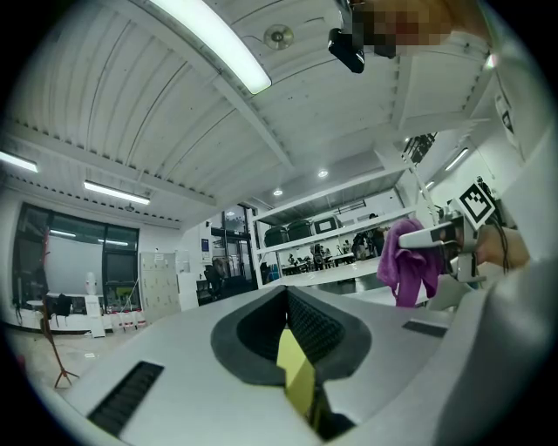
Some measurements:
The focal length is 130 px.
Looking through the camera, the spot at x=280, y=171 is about 91 in away.
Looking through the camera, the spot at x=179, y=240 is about 138 in away.
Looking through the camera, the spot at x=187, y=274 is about 122 in away.
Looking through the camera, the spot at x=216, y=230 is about 208 in away.
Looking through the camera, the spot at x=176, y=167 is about 69 in away.
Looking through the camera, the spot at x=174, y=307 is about 95 in away.
